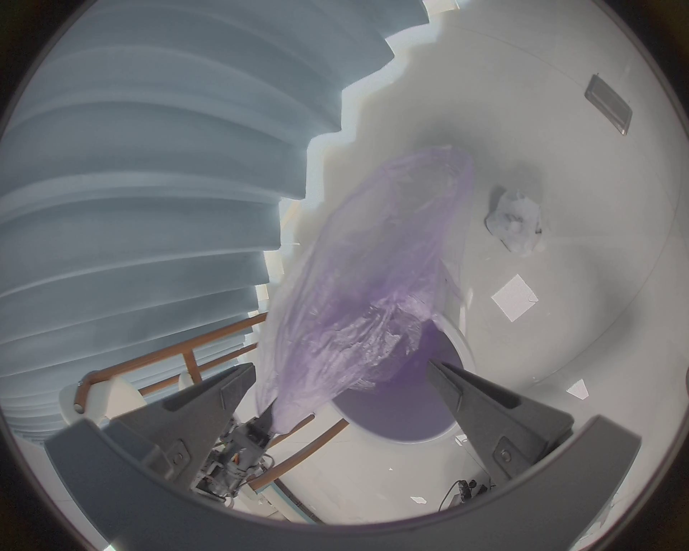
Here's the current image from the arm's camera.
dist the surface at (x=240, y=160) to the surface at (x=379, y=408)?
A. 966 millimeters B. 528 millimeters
B
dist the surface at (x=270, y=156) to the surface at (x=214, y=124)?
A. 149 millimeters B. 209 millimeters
A
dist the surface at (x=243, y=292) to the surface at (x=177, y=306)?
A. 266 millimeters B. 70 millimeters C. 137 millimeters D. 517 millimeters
A
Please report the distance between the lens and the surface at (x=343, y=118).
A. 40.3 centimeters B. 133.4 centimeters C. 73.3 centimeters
A
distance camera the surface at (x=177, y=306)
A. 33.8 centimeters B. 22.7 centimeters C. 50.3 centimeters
C
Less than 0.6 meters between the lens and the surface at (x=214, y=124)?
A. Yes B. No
A
